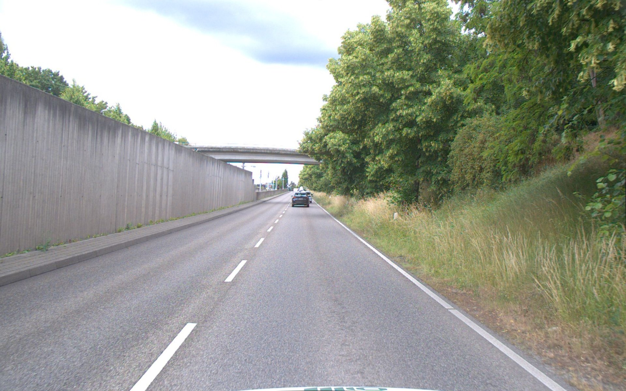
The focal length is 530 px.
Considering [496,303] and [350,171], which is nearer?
[496,303]

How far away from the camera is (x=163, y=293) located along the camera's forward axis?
807 cm

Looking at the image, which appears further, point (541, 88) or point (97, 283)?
point (97, 283)

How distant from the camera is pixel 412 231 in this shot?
16422mm

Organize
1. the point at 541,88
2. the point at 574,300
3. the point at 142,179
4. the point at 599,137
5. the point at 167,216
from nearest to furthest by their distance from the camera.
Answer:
the point at 574,300, the point at 599,137, the point at 541,88, the point at 142,179, the point at 167,216

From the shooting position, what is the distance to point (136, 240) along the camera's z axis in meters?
15.1

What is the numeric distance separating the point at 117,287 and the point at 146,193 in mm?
11565

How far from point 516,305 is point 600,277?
54.5 inches

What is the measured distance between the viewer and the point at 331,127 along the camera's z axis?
21846mm

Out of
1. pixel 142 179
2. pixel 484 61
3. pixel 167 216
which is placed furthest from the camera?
pixel 167 216

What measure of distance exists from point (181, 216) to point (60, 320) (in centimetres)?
1933

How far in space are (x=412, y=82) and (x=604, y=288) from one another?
14.4 m

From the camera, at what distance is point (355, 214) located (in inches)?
1165

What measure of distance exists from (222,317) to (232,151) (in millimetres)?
58840

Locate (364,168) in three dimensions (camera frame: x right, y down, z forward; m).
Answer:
(2.96, -1.44, 33.59)

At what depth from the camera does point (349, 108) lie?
20.7 m

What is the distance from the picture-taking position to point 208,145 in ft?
215

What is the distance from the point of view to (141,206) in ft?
62.0

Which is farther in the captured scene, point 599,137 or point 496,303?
point 496,303

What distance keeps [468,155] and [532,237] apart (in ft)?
23.8

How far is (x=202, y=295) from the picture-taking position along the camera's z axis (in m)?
7.90

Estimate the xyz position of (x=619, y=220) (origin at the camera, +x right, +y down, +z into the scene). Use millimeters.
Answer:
(4070, 368, 7116)

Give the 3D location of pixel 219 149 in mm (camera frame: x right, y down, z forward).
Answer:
(-12084, -5028, 64276)
